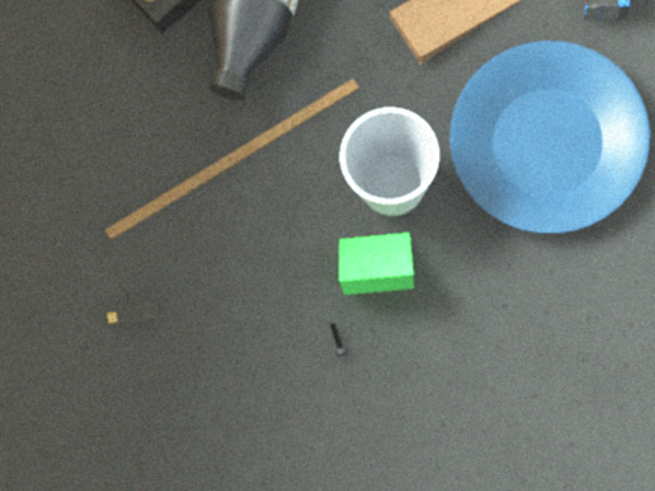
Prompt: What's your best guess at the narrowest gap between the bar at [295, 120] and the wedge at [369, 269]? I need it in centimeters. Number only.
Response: 9.5

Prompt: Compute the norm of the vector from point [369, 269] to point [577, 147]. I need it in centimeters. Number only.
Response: 19.2

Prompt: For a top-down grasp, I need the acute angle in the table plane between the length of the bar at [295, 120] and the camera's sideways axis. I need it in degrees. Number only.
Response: 31

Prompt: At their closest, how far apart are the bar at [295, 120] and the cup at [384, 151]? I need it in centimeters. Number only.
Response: 5.4

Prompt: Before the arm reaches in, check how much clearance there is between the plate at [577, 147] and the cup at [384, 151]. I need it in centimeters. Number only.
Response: 2.0

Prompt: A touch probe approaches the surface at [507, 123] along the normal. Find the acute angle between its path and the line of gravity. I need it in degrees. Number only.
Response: 0

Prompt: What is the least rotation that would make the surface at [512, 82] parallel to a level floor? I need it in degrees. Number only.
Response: 27

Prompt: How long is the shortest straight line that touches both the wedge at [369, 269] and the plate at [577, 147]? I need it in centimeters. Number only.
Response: 5.6

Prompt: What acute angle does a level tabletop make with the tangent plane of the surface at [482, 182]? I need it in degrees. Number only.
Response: 27

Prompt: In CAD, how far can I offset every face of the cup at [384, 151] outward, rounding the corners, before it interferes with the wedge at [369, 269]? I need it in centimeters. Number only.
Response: 1.5

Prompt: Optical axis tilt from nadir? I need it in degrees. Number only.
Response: 13

